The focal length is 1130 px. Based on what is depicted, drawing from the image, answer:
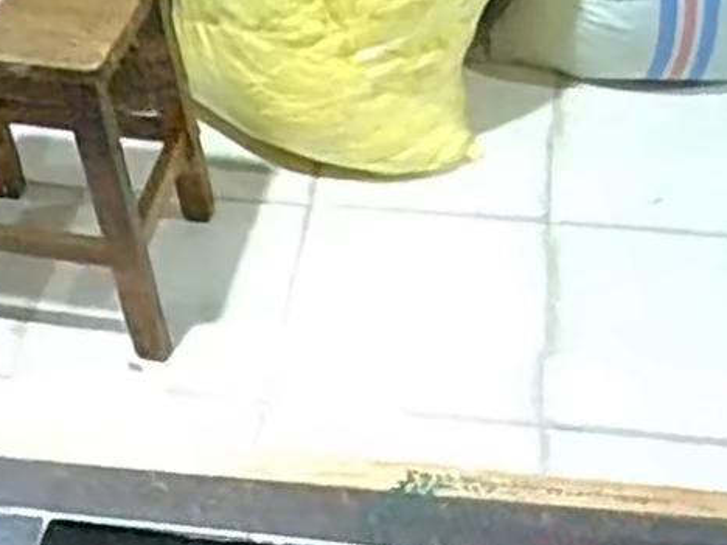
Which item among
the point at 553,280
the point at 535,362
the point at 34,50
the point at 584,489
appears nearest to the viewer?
the point at 584,489

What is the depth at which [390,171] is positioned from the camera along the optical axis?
6.429ft

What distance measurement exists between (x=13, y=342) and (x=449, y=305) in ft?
2.213

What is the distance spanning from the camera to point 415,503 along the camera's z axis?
517 mm

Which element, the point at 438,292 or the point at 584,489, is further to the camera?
the point at 438,292

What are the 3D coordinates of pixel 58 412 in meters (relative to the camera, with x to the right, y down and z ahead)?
(-0.460, 0.211, 1.710)

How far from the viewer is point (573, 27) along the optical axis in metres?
1.987

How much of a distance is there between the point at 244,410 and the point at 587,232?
62.1 centimetres

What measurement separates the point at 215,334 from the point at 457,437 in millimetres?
397

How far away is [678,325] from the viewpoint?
179.6 cm

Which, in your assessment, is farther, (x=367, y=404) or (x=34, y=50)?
(x=367, y=404)

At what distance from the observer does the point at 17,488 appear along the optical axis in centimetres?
52.9

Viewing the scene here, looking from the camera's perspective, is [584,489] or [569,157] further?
[569,157]

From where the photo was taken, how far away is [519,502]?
0.515m

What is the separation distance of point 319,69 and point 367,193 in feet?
0.878

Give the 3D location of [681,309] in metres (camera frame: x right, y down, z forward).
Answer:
(0.503, 0.059, 1.795)

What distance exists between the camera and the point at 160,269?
1897 millimetres

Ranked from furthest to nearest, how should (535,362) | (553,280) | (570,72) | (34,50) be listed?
(570,72)
(553,280)
(535,362)
(34,50)

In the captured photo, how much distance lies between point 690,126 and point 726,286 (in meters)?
0.298

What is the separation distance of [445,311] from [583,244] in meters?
0.267

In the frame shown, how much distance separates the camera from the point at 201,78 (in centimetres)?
191.8

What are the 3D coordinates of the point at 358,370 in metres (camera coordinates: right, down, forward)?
(-0.008, 0.147, 1.699)

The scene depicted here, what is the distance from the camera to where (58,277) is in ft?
6.262
